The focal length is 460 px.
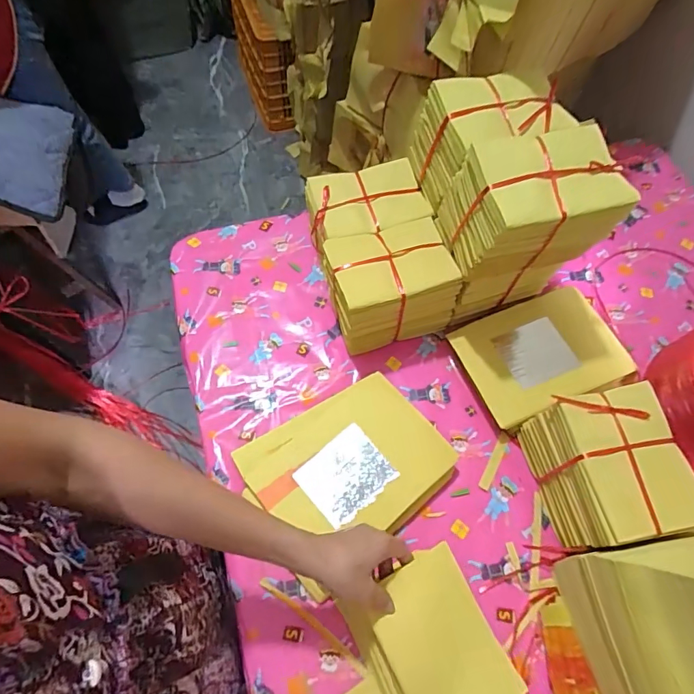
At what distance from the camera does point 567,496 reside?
56.9cm

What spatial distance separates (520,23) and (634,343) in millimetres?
494

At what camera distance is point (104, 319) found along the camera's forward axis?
1533mm

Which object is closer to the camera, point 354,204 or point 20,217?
point 354,204

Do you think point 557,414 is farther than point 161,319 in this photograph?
No

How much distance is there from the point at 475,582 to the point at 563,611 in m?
0.107

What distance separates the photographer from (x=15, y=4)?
1.113m

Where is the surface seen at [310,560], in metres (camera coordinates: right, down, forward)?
(-0.032, 0.189, 0.404)

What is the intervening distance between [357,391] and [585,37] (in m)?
0.717

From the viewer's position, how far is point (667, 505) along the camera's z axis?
1.622 feet

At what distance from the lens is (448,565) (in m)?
0.515

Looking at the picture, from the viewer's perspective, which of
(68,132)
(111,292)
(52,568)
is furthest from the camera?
(111,292)

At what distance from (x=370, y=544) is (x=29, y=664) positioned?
287 mm

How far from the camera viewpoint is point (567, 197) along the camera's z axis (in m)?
0.504

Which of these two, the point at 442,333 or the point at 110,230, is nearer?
the point at 442,333

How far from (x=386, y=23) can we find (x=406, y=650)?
864mm

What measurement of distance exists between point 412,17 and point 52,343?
120.5cm

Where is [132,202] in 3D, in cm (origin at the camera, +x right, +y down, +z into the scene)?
(-79.8, -53.7, 169.6)

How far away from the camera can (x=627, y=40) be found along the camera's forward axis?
843mm

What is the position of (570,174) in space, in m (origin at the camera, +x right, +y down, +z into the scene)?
(0.249, -0.193, 0.510)

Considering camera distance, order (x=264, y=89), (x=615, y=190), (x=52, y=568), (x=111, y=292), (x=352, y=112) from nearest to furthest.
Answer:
1. (x=52, y=568)
2. (x=615, y=190)
3. (x=352, y=112)
4. (x=111, y=292)
5. (x=264, y=89)

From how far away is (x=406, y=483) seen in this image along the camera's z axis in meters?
0.586

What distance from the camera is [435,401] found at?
67.4cm
